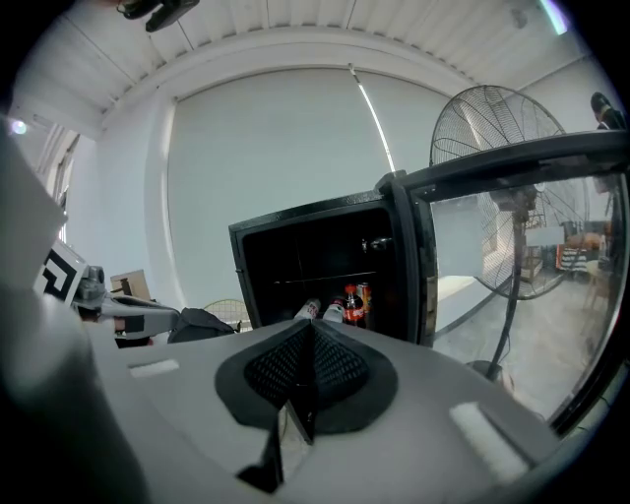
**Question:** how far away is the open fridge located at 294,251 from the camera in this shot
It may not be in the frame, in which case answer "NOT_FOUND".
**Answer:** Approx. 62.3 cm

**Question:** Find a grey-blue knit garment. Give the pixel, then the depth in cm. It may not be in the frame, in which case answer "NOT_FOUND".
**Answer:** NOT_FOUND

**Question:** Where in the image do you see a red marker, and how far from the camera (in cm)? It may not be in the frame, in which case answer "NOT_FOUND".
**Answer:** NOT_FOUND

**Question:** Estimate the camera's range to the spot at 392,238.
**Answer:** Approx. 27.4 cm

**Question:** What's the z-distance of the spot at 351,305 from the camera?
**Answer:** Approx. 41.4 cm

